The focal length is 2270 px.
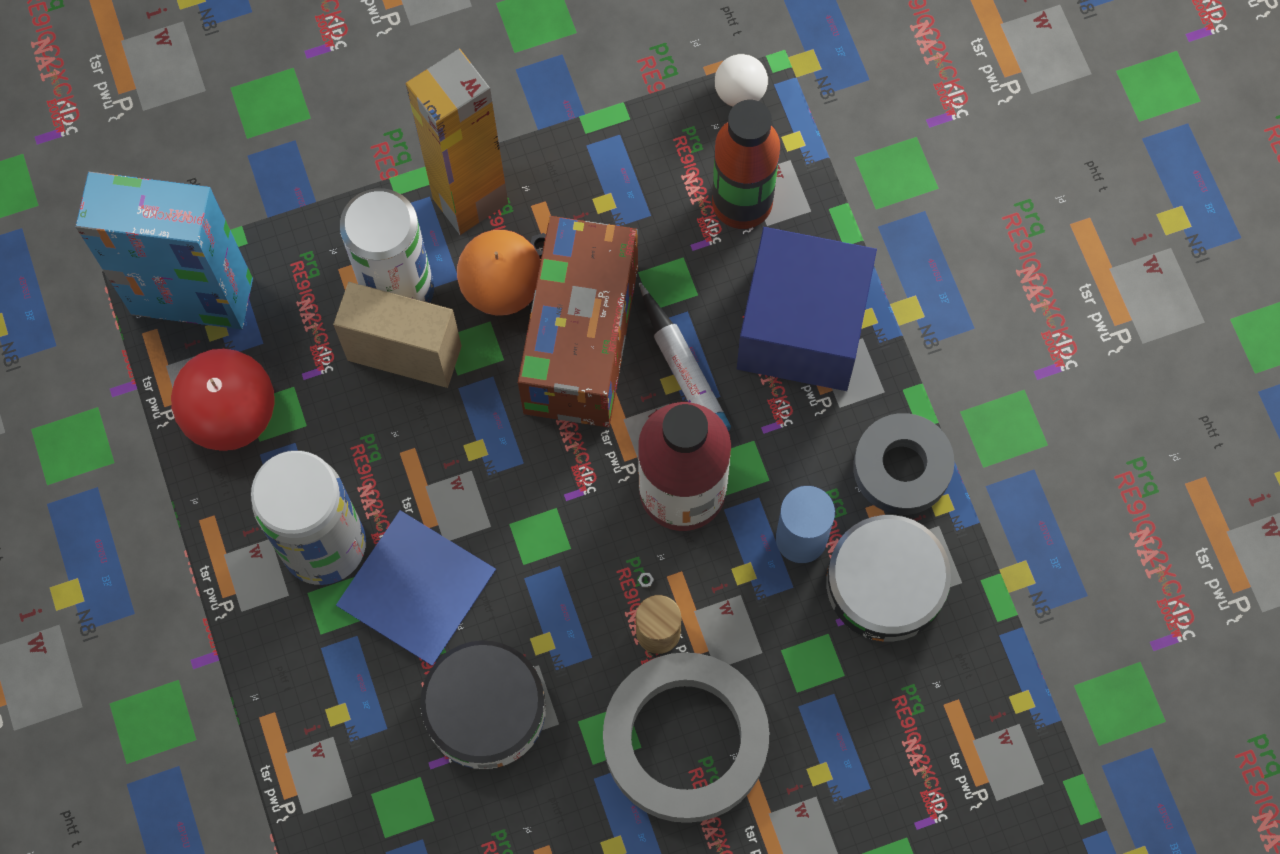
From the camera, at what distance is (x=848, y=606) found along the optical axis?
5.150ft

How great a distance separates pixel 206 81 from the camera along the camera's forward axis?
8.629 feet

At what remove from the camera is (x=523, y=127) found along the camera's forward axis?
2610mm

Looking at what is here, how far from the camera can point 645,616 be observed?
1.56 metres

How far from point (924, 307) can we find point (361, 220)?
1.11 meters

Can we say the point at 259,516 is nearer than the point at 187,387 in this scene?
Yes

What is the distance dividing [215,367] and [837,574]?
0.46 m

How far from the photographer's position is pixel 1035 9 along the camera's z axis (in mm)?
2651

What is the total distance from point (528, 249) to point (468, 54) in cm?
105.3

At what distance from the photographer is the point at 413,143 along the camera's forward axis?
260.5 centimetres

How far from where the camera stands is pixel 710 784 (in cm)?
154.5

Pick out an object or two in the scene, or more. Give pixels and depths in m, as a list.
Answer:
- bottle [745,166]: 1.590 m
- marker [681,358]: 1.642 m

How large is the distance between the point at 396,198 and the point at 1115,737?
1.18 meters

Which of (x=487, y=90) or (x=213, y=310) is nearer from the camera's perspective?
(x=487, y=90)

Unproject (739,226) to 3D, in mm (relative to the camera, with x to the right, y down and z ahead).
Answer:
(74, -149, 1687)

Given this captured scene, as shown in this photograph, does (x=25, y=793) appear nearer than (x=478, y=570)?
No

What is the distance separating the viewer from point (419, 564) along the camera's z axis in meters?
1.61

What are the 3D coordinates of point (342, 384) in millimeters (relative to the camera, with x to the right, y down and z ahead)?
(-218, -31, 1658)
